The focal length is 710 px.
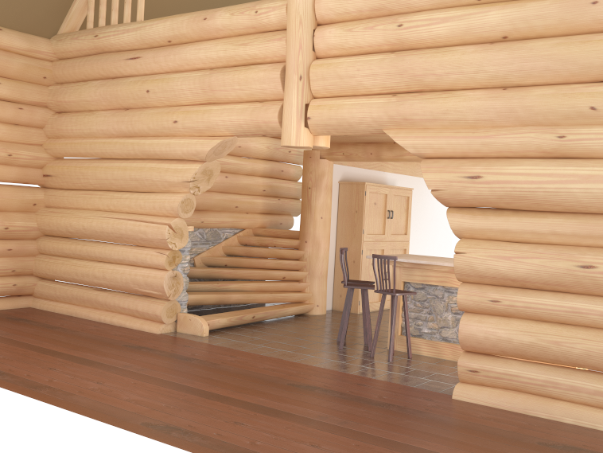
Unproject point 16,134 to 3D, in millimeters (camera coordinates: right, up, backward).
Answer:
(-4516, 1452, -11361)

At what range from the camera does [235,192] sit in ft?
42.0

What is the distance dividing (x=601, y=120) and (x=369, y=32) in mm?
2828

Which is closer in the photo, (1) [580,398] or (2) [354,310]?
(1) [580,398]

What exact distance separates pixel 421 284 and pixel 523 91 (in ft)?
10.9

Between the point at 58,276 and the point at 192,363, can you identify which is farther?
the point at 58,276

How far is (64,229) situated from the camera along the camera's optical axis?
11213 millimetres

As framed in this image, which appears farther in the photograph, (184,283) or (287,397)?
(184,283)

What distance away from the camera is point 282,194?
13786 mm

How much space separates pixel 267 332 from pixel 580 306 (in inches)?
202

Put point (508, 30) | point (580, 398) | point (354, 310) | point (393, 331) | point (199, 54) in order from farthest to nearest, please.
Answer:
point (354, 310) > point (199, 54) > point (393, 331) > point (508, 30) > point (580, 398)

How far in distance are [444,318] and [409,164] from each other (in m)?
6.65

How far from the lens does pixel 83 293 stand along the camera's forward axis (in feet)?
36.1

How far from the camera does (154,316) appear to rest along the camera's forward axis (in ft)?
32.8

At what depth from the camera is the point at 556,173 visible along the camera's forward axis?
660cm

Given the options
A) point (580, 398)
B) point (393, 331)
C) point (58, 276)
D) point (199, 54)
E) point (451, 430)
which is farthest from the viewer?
point (58, 276)

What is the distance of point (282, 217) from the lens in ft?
45.3

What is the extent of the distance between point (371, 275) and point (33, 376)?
7223 millimetres

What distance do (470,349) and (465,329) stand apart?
0.23 meters

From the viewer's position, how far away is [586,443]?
5.86 meters

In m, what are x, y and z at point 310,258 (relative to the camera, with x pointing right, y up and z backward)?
(0.16, -0.56, -12.50)

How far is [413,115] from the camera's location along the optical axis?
758 cm

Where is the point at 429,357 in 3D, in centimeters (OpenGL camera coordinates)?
(167, -171, -916)
